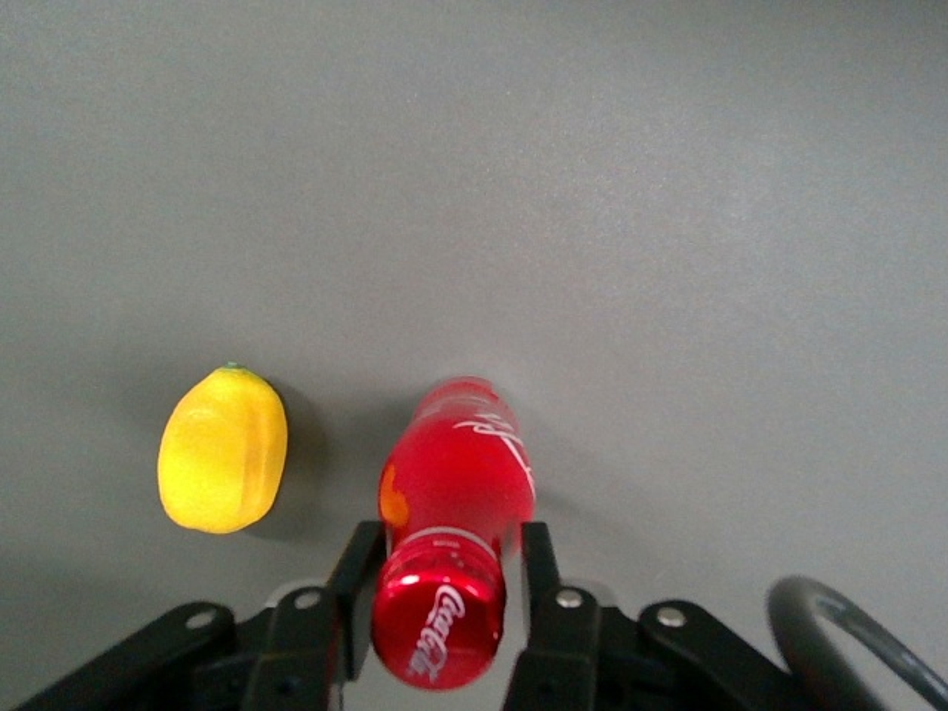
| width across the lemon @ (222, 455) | 5 cm |
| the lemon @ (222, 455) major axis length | 8 cm |
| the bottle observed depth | 15 cm |
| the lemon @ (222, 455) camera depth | 24 cm |
